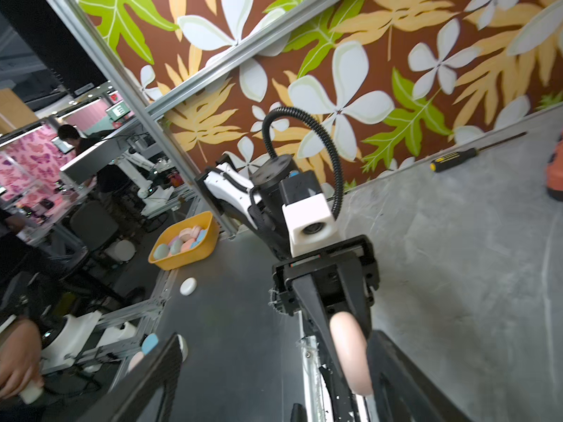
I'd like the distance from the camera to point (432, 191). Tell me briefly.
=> Estimated at 547 mm.
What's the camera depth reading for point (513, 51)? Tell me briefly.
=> 548 mm or so.
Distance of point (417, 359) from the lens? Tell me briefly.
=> Approximately 353 mm.
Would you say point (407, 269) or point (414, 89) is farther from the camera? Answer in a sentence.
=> Point (414, 89), it's more distant.
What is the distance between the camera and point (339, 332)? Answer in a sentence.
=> I'd estimate 173 mm.
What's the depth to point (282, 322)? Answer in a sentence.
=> The depth is 484 mm.
